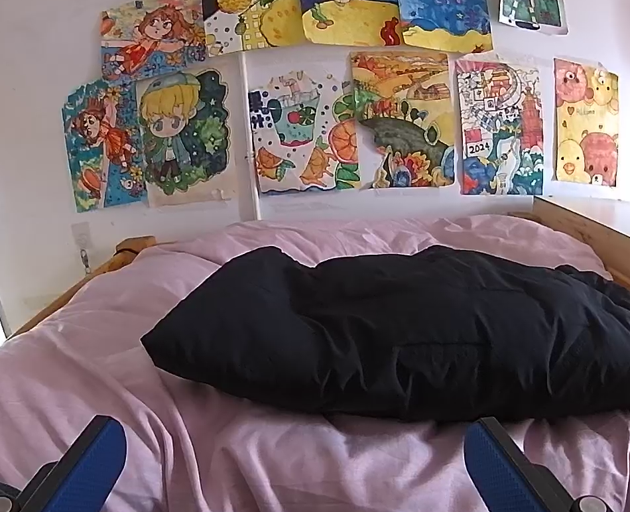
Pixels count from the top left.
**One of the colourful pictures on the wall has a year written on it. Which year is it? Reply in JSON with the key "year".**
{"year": 2024}

**How far away from the viewer does the bulky black padded garment at (425, 336) sit? Reply in plain English.**
I'd say 27.5 cm.

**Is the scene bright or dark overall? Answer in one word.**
Bright

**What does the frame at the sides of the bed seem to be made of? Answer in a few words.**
Brown wood

